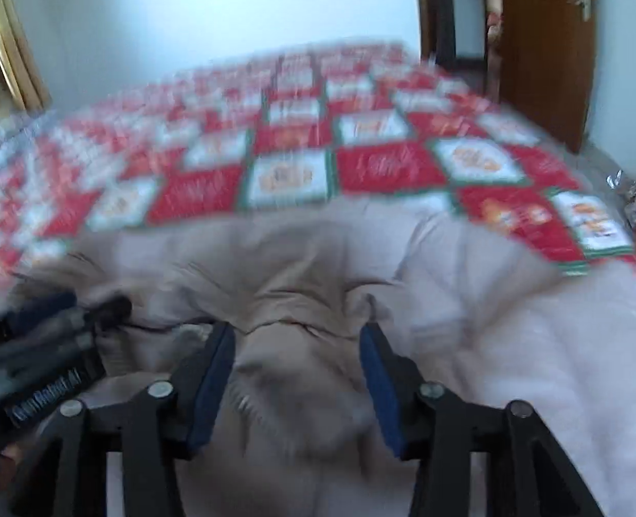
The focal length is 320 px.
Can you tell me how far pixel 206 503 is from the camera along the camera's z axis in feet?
0.29

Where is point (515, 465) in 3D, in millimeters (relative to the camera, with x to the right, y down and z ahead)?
(43, 44, 46)

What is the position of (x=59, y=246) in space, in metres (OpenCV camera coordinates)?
(-0.267, -0.011, 0.247)

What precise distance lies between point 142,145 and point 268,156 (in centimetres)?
23.9

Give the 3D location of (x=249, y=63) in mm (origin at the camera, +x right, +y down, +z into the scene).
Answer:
(-187, -556, 757)

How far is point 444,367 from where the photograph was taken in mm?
130

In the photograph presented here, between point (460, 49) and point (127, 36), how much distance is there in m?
3.46

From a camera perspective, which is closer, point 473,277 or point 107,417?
point 107,417

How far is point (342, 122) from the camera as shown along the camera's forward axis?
1.157ft

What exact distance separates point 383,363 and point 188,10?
209.3 centimetres

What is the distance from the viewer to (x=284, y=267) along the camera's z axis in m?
0.18

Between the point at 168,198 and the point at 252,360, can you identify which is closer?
the point at 252,360

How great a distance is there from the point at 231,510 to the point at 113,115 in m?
0.85

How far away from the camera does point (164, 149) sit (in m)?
0.37

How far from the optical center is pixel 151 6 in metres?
1.24

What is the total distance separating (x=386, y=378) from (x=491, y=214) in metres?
0.19

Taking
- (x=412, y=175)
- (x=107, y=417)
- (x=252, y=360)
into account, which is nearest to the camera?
(x=107, y=417)

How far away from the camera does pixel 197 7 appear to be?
132.4 cm

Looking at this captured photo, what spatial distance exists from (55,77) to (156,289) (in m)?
2.39

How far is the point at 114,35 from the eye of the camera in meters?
1.29

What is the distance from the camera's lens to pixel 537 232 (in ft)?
0.66

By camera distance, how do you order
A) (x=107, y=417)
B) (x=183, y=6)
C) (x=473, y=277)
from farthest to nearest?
(x=183, y=6), (x=473, y=277), (x=107, y=417)

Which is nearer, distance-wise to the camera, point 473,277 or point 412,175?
point 473,277
